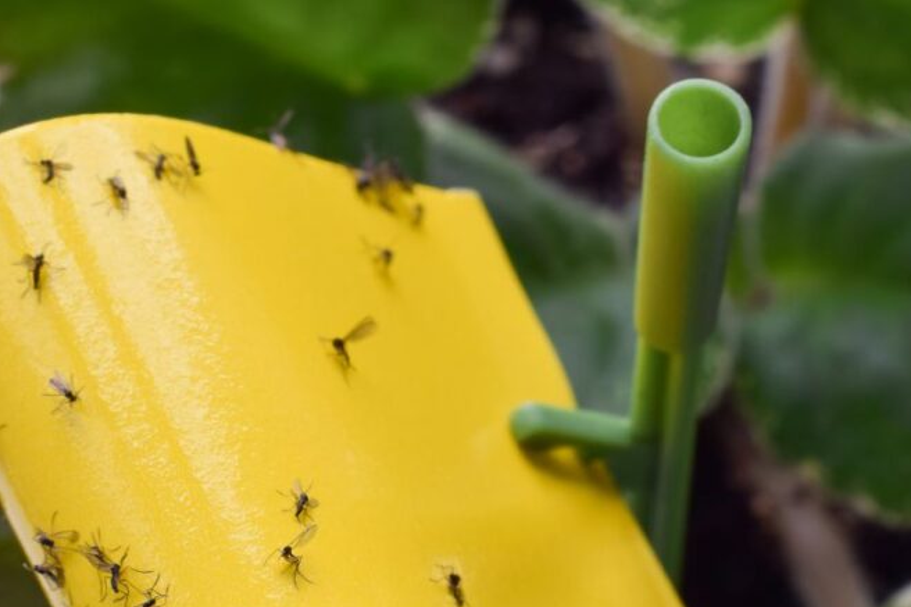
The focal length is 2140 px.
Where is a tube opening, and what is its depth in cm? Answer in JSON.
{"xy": [699, 118], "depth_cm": 15.2}
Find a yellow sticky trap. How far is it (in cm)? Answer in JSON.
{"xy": [267, 411], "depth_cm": 15.5}
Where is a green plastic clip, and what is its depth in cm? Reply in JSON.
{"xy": [665, 306], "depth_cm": 16.3}
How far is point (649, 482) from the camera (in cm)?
19.2
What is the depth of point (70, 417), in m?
0.155
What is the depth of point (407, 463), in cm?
16.3
